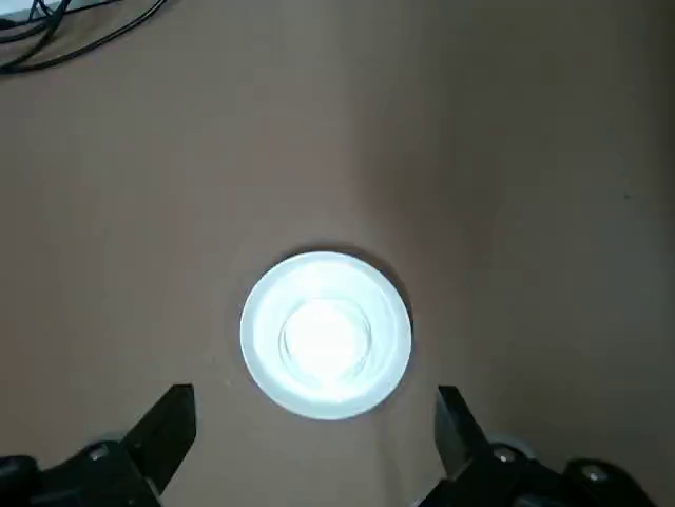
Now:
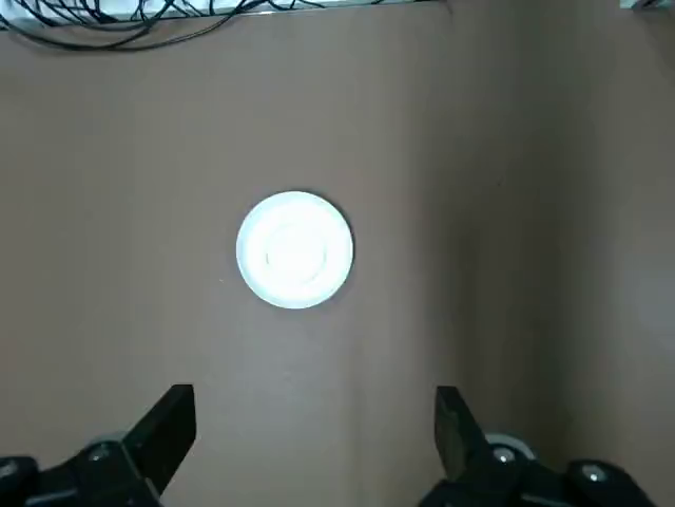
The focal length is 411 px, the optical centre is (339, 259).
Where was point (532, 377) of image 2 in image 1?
out of view
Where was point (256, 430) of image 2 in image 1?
out of view
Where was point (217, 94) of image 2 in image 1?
[176, 118]
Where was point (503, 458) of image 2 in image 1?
on the gripper
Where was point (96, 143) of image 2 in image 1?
[21, 214]
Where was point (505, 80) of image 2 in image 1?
[628, 23]
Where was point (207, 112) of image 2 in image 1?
[165, 148]
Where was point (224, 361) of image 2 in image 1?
[250, 490]
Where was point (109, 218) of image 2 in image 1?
[61, 316]
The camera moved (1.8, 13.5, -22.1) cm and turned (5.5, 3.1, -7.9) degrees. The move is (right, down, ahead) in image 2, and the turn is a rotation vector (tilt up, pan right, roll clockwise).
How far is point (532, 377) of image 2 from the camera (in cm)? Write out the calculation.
Same point in image 1: out of view, so can't triangulate
Depth ~ 64.7 cm
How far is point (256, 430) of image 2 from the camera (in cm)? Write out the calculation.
Same point in image 1: out of view, so can't triangulate
Depth ~ 67.2 cm
